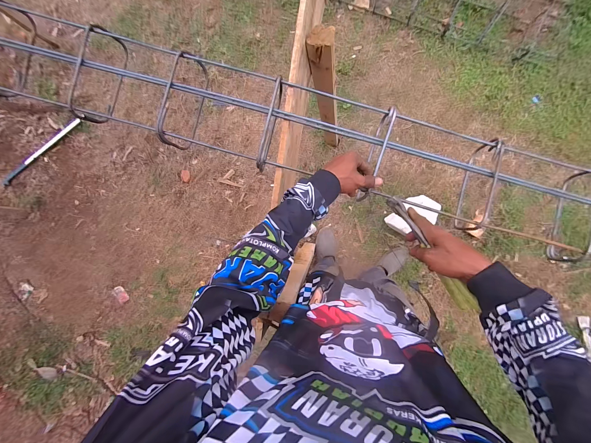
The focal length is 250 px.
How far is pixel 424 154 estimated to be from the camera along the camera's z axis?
49.6 centimetres

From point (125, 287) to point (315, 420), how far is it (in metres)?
1.495

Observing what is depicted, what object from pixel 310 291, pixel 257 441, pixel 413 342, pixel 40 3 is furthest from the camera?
pixel 40 3

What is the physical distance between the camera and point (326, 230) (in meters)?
1.270

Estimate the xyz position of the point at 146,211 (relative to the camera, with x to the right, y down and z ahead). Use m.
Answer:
(-0.806, -0.054, 1.342)

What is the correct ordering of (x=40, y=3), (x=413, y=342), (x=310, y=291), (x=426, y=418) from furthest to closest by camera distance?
(x=40, y=3) > (x=310, y=291) > (x=413, y=342) > (x=426, y=418)

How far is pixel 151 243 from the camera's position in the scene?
53.28 inches

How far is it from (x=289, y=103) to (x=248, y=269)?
0.350 meters

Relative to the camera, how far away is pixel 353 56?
1.256 m

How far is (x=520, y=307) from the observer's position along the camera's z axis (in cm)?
28.8

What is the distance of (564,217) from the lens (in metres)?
1.172

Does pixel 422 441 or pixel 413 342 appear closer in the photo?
pixel 422 441

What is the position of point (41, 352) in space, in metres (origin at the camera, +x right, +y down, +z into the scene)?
(-1.419, 0.730, 1.382)

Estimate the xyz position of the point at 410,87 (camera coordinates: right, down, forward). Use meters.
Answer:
(0.579, -0.673, 1.243)

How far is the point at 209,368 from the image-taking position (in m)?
0.223

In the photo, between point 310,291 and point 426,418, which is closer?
point 426,418

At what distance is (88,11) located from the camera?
129.7cm

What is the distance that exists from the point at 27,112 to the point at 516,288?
201.6 centimetres

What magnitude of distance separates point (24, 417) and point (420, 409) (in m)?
2.244

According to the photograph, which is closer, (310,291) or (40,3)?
(310,291)

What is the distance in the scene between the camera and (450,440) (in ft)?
0.667

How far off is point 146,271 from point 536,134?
2107mm

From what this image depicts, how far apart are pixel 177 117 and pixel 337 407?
1.466 m
